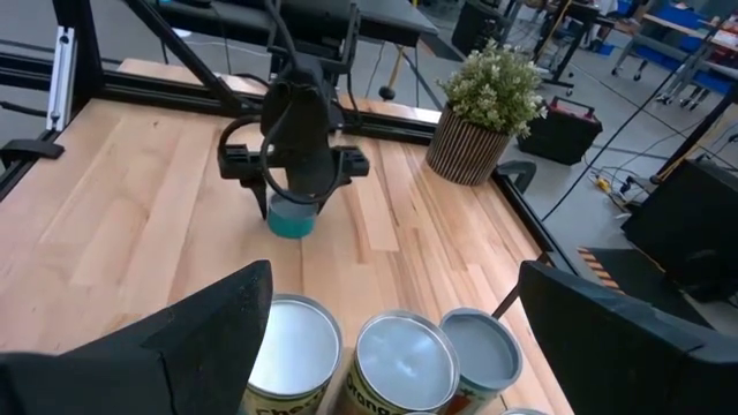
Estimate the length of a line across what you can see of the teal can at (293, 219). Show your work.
Actual size: about 6.0 cm
Opposite edges: (267, 212), (313, 224)
Apparent size = sqrt((313 - 267)^2 + (224 - 212)^2) = 48 px
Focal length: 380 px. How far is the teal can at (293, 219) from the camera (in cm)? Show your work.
Depth = focal length * actual size / apparent size = 380 * 6.0 / 48 = 47.5 cm
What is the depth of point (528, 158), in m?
2.923
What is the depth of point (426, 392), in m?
0.221
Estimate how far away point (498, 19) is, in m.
4.264
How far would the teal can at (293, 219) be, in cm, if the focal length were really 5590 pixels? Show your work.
Depth = focal length * actual size / apparent size = 5590 * 6.0 / 48 = 698.8 cm
